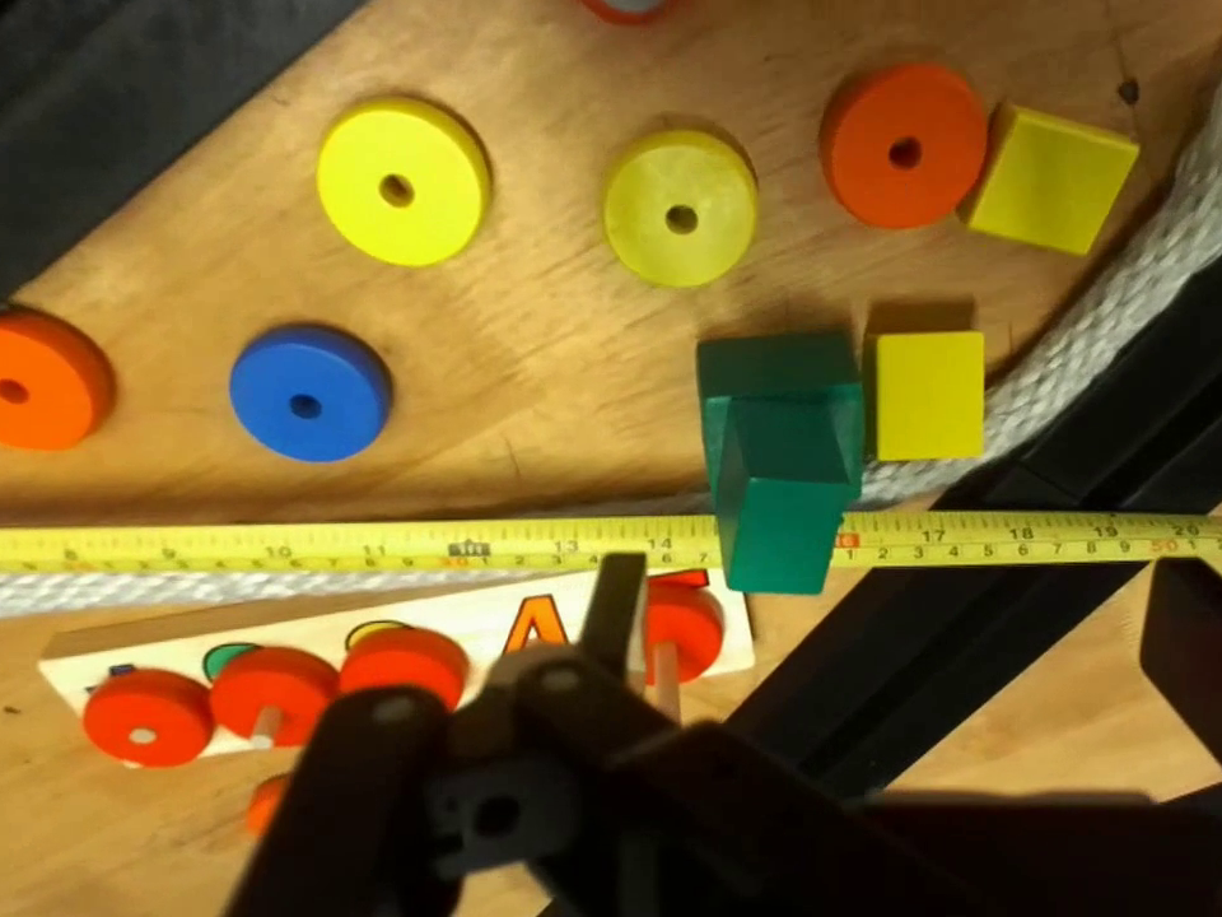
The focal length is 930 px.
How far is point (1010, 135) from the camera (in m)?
0.212
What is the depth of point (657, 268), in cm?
22.3
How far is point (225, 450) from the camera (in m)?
0.257
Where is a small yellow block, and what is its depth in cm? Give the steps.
Position in the image: (1058, 163)
Endpoints: (1033, 244), (1067, 120)
Apparent size = √((1067 − 1033)² + (244 − 120)²) = 129 px
True size ≈ 2.9 cm
Depth = focal length × true size / apparent size = 930 × 2.9 / 129 = 20.9 cm
